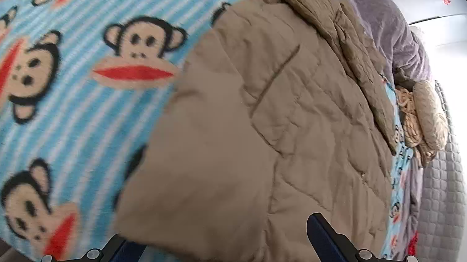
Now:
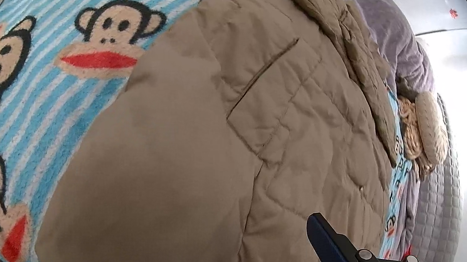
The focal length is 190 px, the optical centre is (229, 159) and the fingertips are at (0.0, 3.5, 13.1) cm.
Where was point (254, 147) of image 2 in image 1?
[271, 141]
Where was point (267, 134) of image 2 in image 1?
[281, 131]
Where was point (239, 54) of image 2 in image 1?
[253, 66]
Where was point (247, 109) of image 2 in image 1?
[263, 111]
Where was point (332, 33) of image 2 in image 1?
[329, 35]
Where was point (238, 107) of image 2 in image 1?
[257, 110]
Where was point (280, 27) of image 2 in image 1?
[285, 38]
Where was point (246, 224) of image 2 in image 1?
[270, 204]
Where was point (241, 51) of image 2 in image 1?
[255, 63]
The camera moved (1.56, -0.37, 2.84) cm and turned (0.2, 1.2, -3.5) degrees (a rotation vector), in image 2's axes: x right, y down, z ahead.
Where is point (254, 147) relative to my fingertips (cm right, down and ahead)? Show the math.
Match in image 1: (271, 141)
Lens distortion: small
Without the rotation = (271, 141) rotated by (-0.2, -1.2, 3.5) degrees = (268, 144)
Parallax in x = 268 - 254 = 14 px
Pixels from centre = 268 - 229 = 39 px
Depth = (focal length * move right - pixels from centre * move ahead) / parallax = (190 * 1.56 - 39 * 2.84) / 14 = (296.4 - 110.76) / 14 = 185.64 / 14 = 13.3 cm
Right of the camera = (x - centre x) * depth / focal length = (254 - 229) * 13.3 / 190 = 1.8 cm
Down from the camera = (y - centre y) * depth / focal length = (147 - 159) * 13.3 / 190 = -0.8 cm
Offset = (right, down, depth) - fingertips = (1.8, -0.8, 13.3) - (0.0, 3.5, 13.1) = (1.8, -4.3, 0.2) cm
Would the fingertips close on that exact spot? no
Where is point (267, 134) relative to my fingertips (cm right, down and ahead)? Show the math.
Match in image 1: (281, 131)
Lens distortion: too large to triangulate
Depth ≈ 13.2 cm
Right of the camera = (x - centre x) * depth / focal length = (267 - 229) * 13.2 / 190 = 2.6 cm
Down from the camera = (y - centre y) * depth / focal length = (134 - 159) * 13.2 / 190 = -1.7 cm
Offset = (right, down, depth) - fingertips = (2.6, -1.7, 13.2) - (0.0, 3.5, 13.1) = (2.6, -5.2, 0.1) cm
Would the fingertips close on that exact spot? no
